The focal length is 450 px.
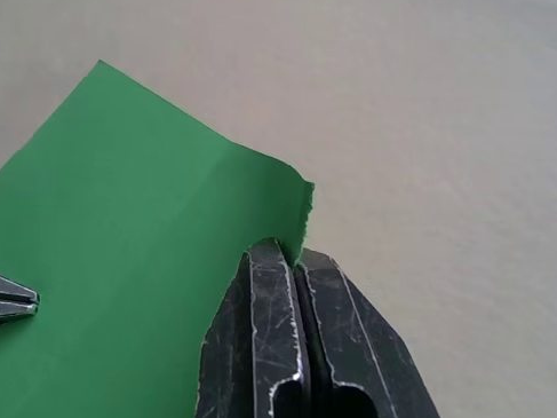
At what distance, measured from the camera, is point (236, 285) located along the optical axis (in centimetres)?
7.5

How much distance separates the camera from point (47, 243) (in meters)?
0.13

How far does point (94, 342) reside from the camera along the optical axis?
0.12 m

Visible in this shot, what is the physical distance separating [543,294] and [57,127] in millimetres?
161

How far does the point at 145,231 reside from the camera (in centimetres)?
12.6

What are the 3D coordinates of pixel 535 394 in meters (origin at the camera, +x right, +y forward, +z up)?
(0.058, 0.103, -0.042)

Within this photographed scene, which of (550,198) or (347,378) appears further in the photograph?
(550,198)

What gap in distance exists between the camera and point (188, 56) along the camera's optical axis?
165 mm

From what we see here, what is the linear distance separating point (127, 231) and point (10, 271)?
1.62 inches

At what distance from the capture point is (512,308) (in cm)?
11.2

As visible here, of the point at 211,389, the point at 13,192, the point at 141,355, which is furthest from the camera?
the point at 13,192

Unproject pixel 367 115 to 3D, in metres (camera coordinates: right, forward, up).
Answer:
(0.028, 0.144, 0.030)

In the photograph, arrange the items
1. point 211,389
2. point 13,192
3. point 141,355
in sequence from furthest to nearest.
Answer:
point 13,192 → point 141,355 → point 211,389

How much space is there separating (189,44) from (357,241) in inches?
3.96

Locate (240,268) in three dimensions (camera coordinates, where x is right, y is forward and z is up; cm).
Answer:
(-0.7, 7.9, -1.0)

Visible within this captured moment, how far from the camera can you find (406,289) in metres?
0.12

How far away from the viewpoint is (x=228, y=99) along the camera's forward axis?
152mm

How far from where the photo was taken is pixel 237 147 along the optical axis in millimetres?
138

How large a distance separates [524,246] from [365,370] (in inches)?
3.05

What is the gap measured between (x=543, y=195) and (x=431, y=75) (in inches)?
1.98

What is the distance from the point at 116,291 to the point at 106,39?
11.1cm

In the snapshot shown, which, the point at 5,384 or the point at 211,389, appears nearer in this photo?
the point at 211,389
